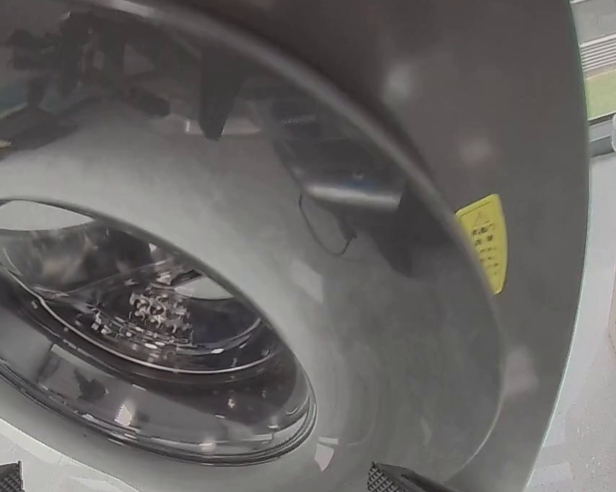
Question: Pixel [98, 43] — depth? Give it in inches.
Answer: 4.1 inches.

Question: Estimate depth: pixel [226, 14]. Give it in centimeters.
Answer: 10.0 centimeters.

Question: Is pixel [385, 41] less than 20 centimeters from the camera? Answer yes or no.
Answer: Yes.

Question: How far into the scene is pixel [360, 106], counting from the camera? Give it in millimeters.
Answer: 119 millimeters.

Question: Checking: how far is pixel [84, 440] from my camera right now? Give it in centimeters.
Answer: 30.7 centimeters.

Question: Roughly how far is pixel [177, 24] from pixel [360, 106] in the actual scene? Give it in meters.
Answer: 0.061 meters.

